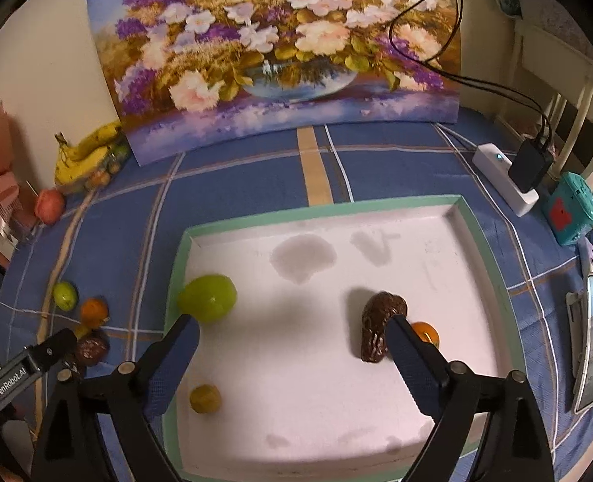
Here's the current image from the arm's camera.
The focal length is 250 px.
<question>Tell me which of the spot at pixel (x=355, y=236) and the spot at pixel (x=199, y=157) is more distant from the lens.</question>
<answer>the spot at pixel (x=199, y=157)</answer>
<question>Tell me which of the spot at pixel (x=103, y=342) and the spot at pixel (x=276, y=436) is more distant from the lens.</question>
<answer>the spot at pixel (x=103, y=342)</answer>
<question>Tell me which of the spot at pixel (x=102, y=322) and the spot at pixel (x=363, y=420) is more distant from the lens.</question>
<answer>the spot at pixel (x=102, y=322)</answer>
<question>How far does the camera sit from the spot at pixel (x=362, y=153) in centimetres?</question>
<answer>29.9 cm</answer>
<question>In the actual world, the spot at pixel (x=103, y=342) is how far from the spot at pixel (x=276, y=436) in centimetres?</question>
<answer>20.0 cm</answer>
